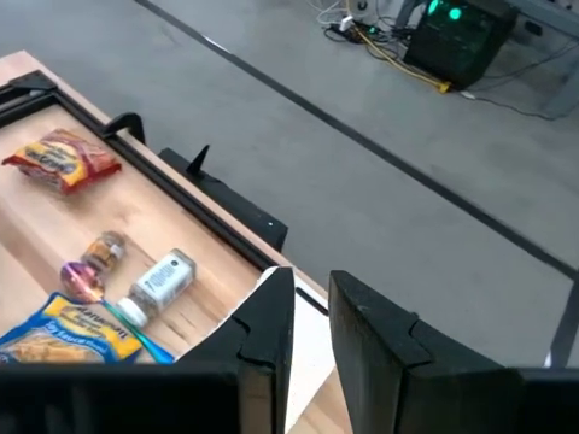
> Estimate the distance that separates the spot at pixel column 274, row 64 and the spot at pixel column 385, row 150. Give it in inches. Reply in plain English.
The actual distance between the spot at pixel column 274, row 64 and the spot at pixel column 385, row 150 is close to 36.0 in.
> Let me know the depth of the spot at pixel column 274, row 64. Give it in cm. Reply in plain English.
The depth of the spot at pixel column 274, row 64 is 246.4 cm.
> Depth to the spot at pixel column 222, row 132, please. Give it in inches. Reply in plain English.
Looking through the camera, the spot at pixel column 222, row 132 is about 79.2 in away.
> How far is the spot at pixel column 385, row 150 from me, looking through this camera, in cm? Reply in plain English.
Seen from the camera, the spot at pixel column 385, row 150 lies at a depth of 214.6 cm.
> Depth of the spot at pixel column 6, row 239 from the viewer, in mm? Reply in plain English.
The depth of the spot at pixel column 6, row 239 is 547 mm.
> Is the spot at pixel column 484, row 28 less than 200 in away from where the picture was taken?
yes
